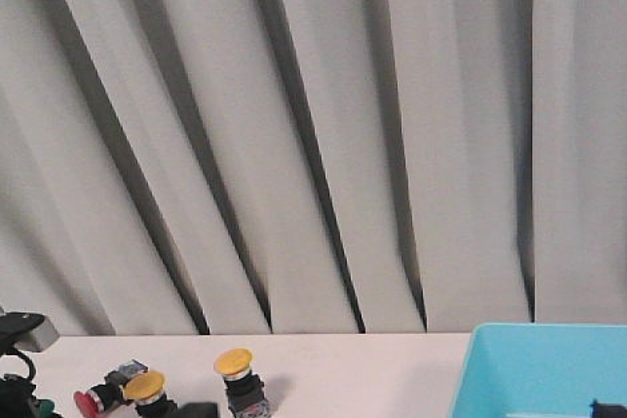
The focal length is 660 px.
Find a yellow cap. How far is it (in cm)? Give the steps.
Pixel: (235, 361)
Edge pixels: (215, 368), (251, 356)
Apparent size = √((251 − 215)² + (368 − 356)²) = 38 px
Actual size ≈ 3.7 cm
Distance from the camera = focal length × actual size ÷ apparent size = 660 × 3.7 ÷ 38 = 64.3 cm
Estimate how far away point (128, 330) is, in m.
0.90
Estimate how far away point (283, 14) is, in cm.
61.5
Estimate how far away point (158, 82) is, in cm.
66.6
